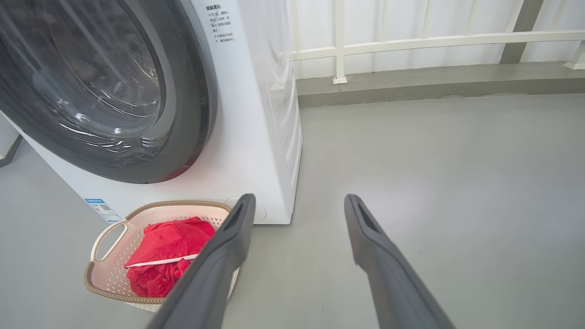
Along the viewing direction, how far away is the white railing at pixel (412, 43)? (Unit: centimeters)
107.2 cm
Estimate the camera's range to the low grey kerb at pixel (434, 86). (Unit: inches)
42.5 in
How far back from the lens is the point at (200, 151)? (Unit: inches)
17.0 in
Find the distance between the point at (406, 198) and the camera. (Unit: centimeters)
63.6 cm
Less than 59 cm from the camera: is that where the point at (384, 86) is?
no
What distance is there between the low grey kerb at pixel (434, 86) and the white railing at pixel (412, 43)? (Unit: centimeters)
23.8 cm
